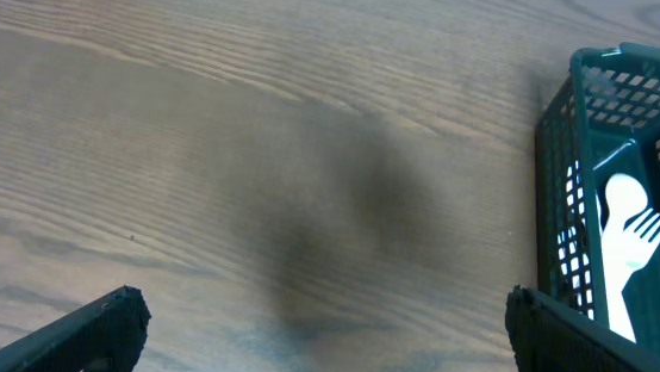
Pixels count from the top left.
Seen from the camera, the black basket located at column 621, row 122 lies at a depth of 14.2 inches.
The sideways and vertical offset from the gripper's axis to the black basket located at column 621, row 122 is 11.1 inches to the right and 1.8 inches down.
